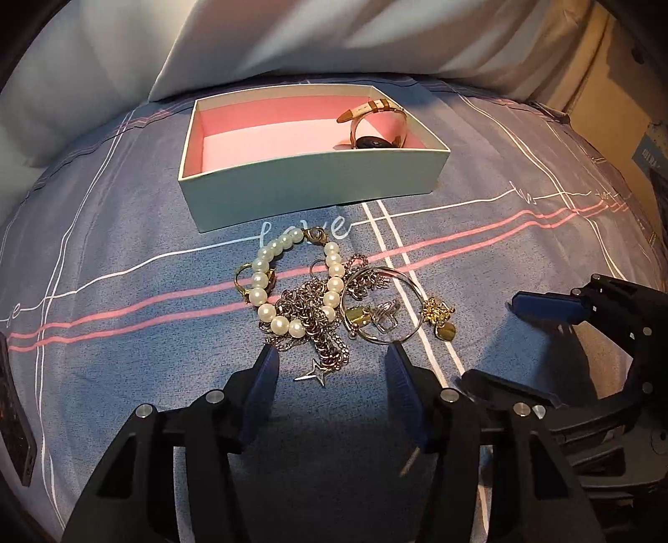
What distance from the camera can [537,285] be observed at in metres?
0.160

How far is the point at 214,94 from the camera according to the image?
0.286 m

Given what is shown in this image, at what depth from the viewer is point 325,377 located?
0.123m

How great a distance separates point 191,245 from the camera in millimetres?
157

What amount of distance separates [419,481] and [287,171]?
0.192 meters

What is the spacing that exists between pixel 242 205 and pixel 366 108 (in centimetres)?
14.0

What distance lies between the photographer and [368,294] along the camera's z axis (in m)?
0.158

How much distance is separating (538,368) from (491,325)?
0.168 ft

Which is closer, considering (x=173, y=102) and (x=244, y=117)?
(x=244, y=117)

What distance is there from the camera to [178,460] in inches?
3.54

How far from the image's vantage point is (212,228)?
0.536 ft

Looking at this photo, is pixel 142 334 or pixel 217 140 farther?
pixel 217 140

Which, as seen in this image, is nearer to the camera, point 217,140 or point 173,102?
point 217,140

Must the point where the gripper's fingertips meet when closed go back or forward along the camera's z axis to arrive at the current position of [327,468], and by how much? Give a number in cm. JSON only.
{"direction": "back", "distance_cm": 3.4}

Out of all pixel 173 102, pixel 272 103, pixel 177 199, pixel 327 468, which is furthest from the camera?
pixel 173 102

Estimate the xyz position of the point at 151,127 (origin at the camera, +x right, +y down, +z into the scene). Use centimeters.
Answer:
(-26.8, -22.6, 25.2)

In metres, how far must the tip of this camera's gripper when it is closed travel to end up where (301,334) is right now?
0.018

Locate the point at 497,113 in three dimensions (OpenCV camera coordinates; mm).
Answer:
(325, -333, 347)

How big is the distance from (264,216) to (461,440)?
0.562ft

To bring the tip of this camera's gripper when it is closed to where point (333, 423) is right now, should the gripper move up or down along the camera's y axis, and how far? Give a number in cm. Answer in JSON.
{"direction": "down", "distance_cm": 3.4}

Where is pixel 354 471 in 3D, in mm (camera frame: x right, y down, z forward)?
(10, 91, 97)

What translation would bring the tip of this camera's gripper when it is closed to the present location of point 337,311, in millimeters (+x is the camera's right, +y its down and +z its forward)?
(3, -17, 15)

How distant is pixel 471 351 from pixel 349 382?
0.079 metres

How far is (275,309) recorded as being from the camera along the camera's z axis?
0.449 feet

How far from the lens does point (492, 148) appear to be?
9.98 inches

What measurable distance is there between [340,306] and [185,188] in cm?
11.7

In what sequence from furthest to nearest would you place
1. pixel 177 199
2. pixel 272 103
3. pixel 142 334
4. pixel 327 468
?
pixel 272 103 → pixel 177 199 → pixel 142 334 → pixel 327 468
